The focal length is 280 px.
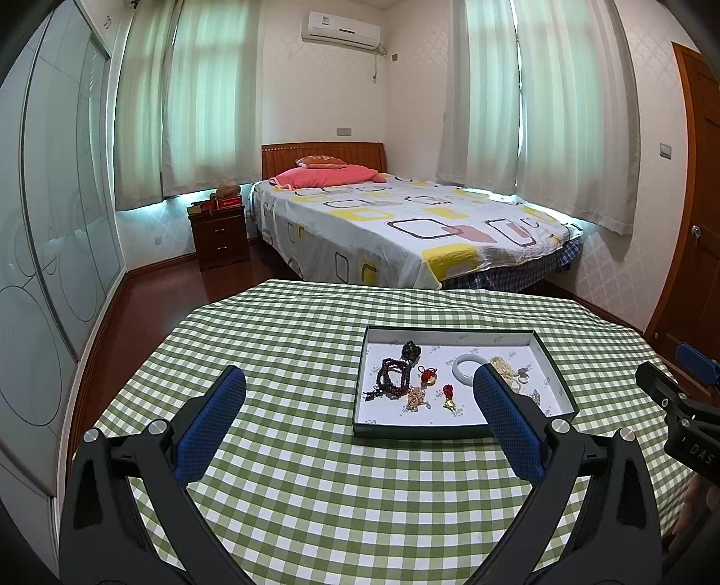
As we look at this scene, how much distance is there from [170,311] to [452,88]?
2.674 m

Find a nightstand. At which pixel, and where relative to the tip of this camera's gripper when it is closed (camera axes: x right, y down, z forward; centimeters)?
(221,234), offset (-110.5, -47.8, 184.3)

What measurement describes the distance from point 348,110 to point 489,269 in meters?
2.494

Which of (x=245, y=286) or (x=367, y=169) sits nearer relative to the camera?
(x=245, y=286)

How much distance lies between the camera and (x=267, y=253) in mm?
2349

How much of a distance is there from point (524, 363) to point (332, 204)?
116.4 centimetres

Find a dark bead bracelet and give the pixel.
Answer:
[393,378]

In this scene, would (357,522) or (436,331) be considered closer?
(357,522)

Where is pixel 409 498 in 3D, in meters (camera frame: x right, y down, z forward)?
(0.055, 0.234, 0.245)

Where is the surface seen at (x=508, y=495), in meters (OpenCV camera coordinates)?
(0.176, 0.244, 0.227)

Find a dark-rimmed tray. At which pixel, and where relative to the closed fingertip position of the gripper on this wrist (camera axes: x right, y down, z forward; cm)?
(459, 432), offset (12.5, 14.5, 17.2)

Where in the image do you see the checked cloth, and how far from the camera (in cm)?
(288, 486), 25.6 cm

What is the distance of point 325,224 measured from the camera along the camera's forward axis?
1.134 meters

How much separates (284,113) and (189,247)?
1532 millimetres

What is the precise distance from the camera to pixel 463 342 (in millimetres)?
485

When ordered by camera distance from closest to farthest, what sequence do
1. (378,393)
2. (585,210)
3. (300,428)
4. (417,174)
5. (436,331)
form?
(300,428) → (378,393) → (436,331) → (585,210) → (417,174)

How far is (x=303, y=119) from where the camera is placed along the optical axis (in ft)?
7.517

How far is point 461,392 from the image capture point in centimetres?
38.8

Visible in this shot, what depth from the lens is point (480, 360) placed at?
17.40 inches

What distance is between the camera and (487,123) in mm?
1637

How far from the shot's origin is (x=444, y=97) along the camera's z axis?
1.946m
